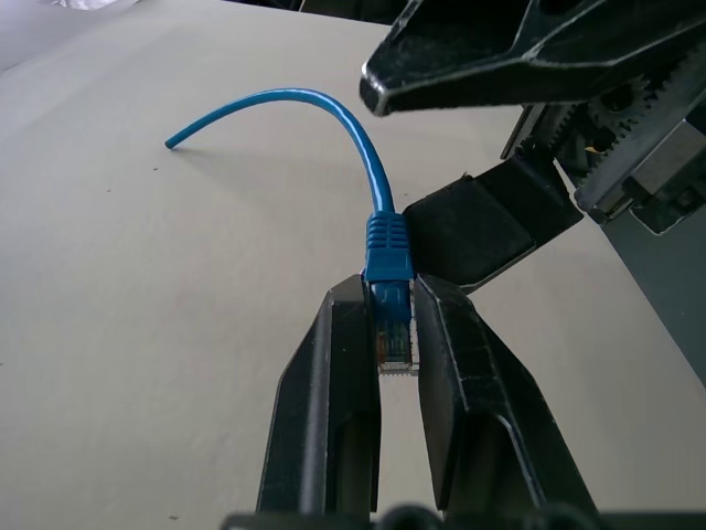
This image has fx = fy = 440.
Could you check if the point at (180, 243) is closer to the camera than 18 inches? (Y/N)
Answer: Y
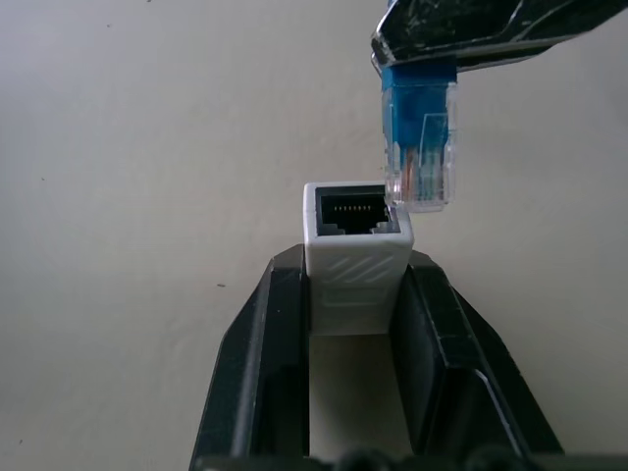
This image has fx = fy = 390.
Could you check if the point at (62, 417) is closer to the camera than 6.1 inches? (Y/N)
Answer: Y
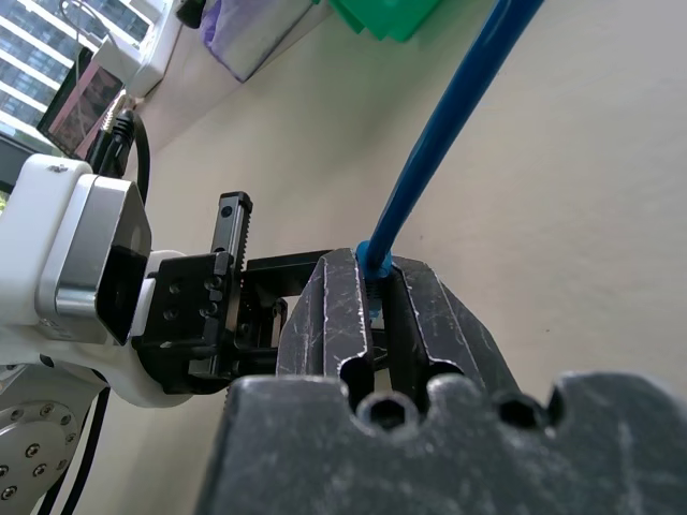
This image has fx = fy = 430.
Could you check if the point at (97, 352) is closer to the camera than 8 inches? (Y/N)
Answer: Y
